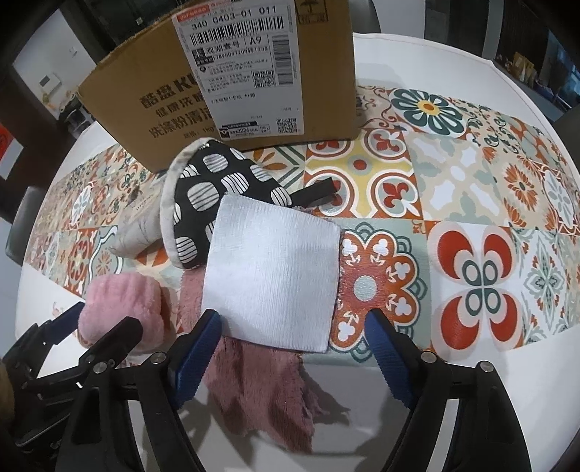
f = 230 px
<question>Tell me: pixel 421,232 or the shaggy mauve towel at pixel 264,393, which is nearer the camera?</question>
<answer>the shaggy mauve towel at pixel 264,393</answer>
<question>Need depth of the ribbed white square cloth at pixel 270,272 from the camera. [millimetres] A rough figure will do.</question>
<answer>121 millimetres</answer>
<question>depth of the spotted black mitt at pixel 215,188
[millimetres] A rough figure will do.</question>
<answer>131 millimetres</answer>
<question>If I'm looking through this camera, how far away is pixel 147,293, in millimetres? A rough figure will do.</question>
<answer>136 millimetres</answer>
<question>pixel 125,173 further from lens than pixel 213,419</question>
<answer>yes</answer>
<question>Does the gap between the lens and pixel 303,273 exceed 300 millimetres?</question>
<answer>no</answer>
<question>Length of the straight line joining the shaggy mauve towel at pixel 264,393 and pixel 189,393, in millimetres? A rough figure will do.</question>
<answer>50 millimetres</answer>
